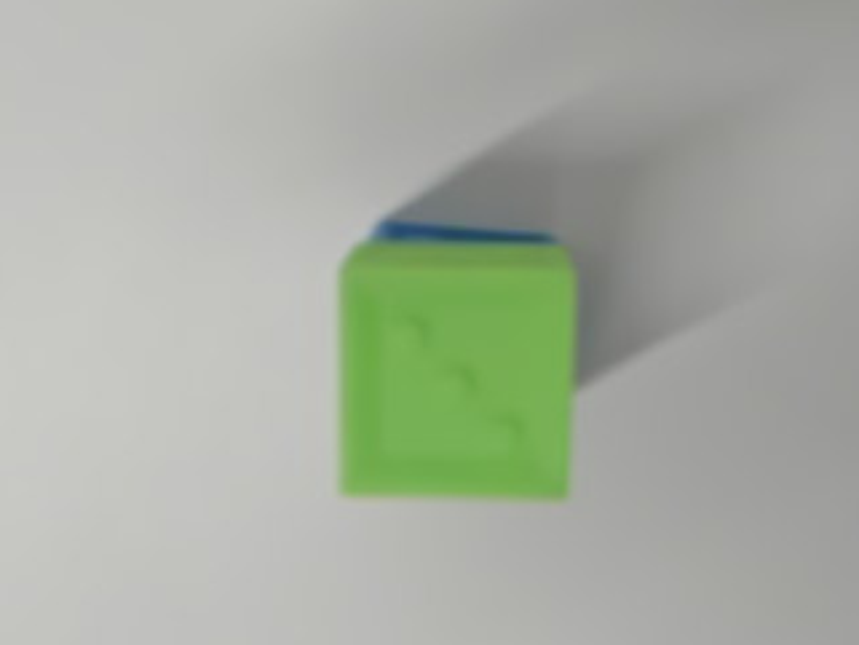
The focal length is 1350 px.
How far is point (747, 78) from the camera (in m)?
0.389
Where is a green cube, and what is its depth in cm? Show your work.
Position in the image: (456, 330)
Opposite edges: (343, 369), (574, 369)
Size in pixels = 574 − 343 = 231 px
Actual size ≈ 5.2 cm
Distance = focal length × actual size / size in pixels = 1350 × 5.2 / 231 = 30.4 cm
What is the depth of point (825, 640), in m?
0.439
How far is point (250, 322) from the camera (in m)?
0.410
